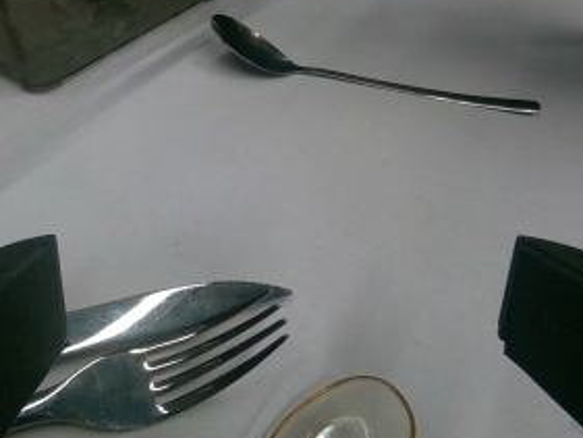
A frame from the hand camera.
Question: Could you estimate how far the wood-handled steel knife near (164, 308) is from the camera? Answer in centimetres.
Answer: 14.2 centimetres

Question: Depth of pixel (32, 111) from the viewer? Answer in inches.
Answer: 7.6 inches

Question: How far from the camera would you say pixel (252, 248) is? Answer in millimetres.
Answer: 167 millimetres

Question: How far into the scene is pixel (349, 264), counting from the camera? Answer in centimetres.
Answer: 17.1 centimetres

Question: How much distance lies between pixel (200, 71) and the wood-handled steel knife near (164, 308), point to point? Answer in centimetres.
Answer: 14.2 centimetres

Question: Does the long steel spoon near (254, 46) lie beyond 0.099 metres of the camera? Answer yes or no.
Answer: yes

